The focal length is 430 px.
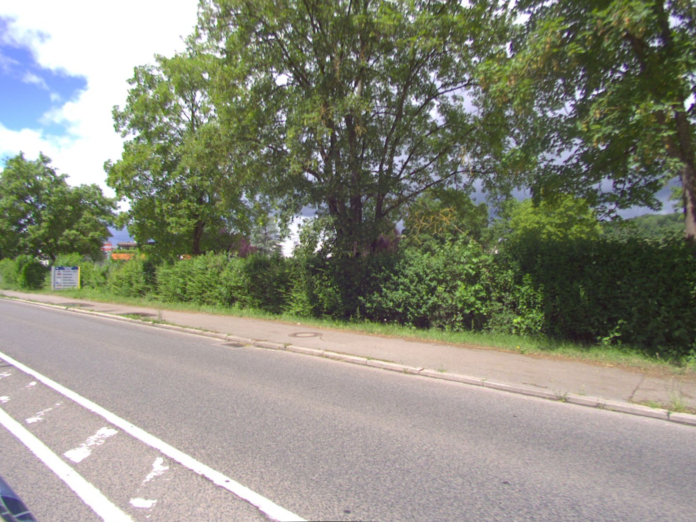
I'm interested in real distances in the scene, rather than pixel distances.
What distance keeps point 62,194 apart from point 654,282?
1421 inches

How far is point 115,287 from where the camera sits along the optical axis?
74.8 feet

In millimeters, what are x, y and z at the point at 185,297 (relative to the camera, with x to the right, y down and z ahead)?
(-6953, 1510, 18304)

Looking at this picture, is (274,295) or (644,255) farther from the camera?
(274,295)

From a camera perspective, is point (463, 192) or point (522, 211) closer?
point (463, 192)

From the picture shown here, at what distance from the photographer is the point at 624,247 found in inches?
325

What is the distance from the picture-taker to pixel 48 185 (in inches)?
1241

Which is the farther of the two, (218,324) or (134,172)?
(134,172)

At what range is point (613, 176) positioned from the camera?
32.1ft

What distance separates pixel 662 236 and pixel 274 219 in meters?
8.73

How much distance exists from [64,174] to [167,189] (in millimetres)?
18789

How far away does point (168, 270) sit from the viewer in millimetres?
18929

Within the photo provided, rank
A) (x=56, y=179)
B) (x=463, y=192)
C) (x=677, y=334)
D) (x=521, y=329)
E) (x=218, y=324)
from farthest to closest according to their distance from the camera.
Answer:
1. (x=56, y=179)
2. (x=463, y=192)
3. (x=218, y=324)
4. (x=521, y=329)
5. (x=677, y=334)

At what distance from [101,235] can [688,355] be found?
111ft

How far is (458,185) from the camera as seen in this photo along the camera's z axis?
15.4 m

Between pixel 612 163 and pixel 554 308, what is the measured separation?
4.69 metres

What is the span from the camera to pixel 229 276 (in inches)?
632

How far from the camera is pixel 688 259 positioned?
764cm

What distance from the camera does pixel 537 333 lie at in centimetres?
913

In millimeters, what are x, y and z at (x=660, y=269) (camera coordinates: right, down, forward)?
(5432, 150, 7794)

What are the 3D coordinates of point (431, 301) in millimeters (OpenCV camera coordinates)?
(2026, 959, 10674)

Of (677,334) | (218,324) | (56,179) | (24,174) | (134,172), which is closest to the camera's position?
(677,334)

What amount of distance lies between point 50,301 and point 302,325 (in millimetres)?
16674
